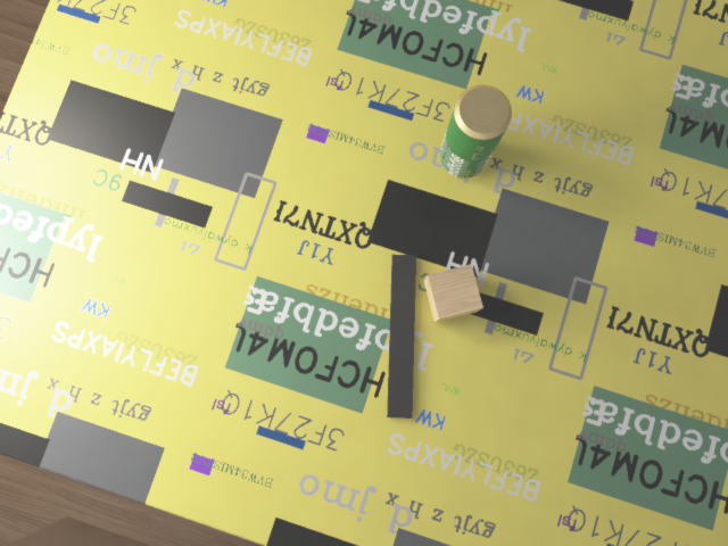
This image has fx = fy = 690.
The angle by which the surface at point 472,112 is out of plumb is 90 degrees.
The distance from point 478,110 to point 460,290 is 7 inches.
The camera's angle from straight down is 8 degrees.
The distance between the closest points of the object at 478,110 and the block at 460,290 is 4 inches.
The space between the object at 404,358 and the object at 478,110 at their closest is 4 inches.
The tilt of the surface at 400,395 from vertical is 90 degrees.
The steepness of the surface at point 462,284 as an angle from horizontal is 0 degrees.
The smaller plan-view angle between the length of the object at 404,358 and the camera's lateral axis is 88 degrees.
